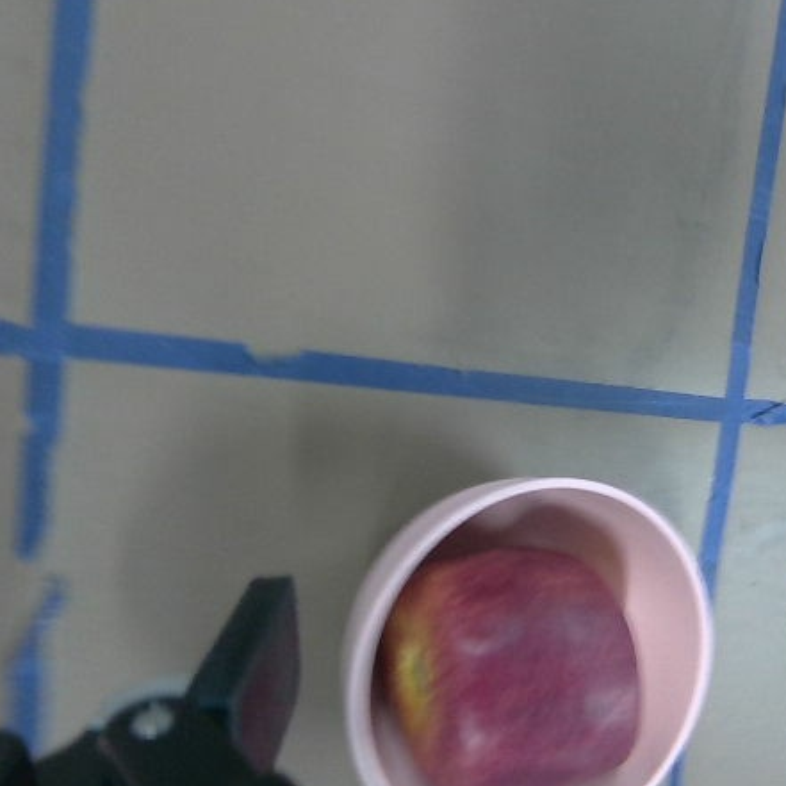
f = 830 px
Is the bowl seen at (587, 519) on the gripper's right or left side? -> right
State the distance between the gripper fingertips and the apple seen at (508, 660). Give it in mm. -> 80 mm
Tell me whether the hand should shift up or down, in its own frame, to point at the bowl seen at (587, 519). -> down
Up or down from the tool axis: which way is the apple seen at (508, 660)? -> down
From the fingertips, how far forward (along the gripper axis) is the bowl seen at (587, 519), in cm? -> 11.6 cm
